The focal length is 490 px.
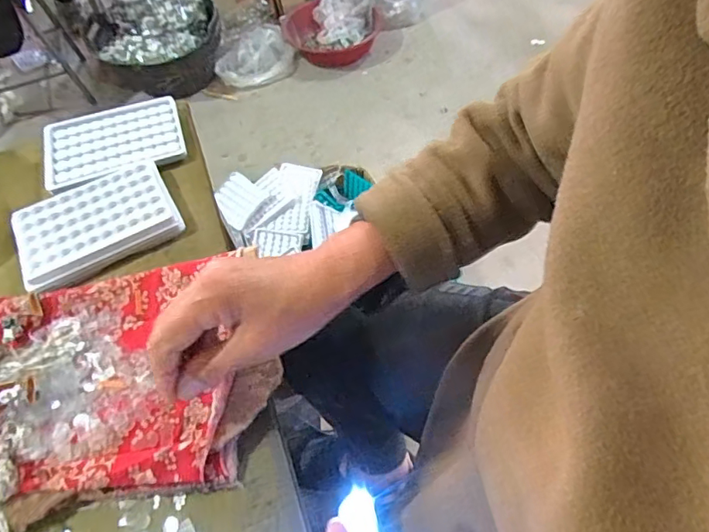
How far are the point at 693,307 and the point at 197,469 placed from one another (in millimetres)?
308

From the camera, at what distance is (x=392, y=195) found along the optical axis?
13.22 inches

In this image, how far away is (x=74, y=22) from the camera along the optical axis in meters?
1.957

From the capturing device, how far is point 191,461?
35.2 centimetres

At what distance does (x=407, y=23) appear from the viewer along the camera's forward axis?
1.813m

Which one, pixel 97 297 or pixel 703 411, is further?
pixel 97 297

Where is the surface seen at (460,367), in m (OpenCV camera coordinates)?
(0.102, 0.093, 0.466)

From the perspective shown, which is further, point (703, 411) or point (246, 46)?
point (246, 46)

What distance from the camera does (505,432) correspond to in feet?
0.829

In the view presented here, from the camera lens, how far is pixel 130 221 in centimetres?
46.4

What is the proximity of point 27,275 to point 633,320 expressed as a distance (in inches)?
17.92

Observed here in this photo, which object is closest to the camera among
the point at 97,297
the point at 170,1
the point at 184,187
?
the point at 97,297

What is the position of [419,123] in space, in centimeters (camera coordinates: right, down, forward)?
(21.5, -46.3, 154.3)

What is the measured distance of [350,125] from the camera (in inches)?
61.14

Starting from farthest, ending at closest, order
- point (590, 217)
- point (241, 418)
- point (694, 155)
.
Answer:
point (241, 418) → point (590, 217) → point (694, 155)

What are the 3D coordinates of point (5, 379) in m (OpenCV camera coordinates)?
(-0.232, 0.073, 0.376)

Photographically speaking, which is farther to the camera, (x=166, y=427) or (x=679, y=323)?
(x=166, y=427)

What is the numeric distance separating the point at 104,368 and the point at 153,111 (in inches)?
11.32

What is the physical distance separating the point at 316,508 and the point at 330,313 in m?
0.544

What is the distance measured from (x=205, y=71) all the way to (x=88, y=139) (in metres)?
1.241

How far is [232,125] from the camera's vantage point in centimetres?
160.7

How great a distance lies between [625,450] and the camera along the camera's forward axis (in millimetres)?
180

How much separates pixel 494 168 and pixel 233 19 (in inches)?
69.16
